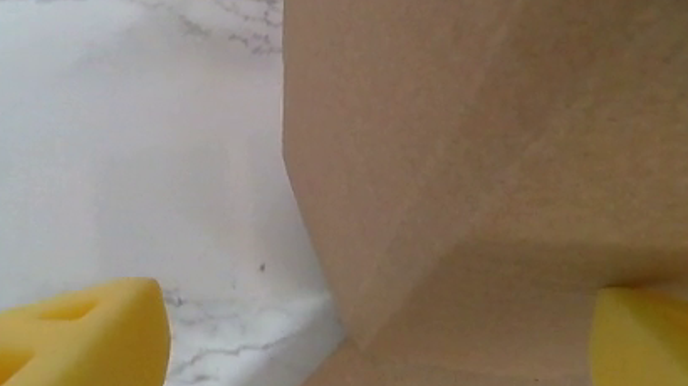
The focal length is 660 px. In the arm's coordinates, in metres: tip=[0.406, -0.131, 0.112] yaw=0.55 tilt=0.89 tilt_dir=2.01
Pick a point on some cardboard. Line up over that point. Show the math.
Cardboard: at (682, 78)
Going straight down, the gripper lands at: (334, 340)
Gap right in the picture ≈ 0.019 m
Gap up in the picture ≈ 0.017 m
Picture right, in the arm's axes = (cos(yaw), sin(yaw)) = (cos(0.55), sin(0.55)) = (0.853, 0.523)
Picture up, in the arm's axes = (-sin(yaw), cos(yaw)) = (-0.523, 0.853)
Move = gap right × picture right + gap up × picture up = 0.019 × (0.853, 0.523) + 0.017 × (-0.523, 0.853) = (0.007, 0.024) m
New position = tip + move = (0.406, -0.131) + (0.007, 0.024) = (0.413, -0.107) m
Distance to move = √(0.007² + 0.024²) = 0.025 m
Lined up to begin with (within 0.02 m)? 0.025 ≥ 0.02, so no
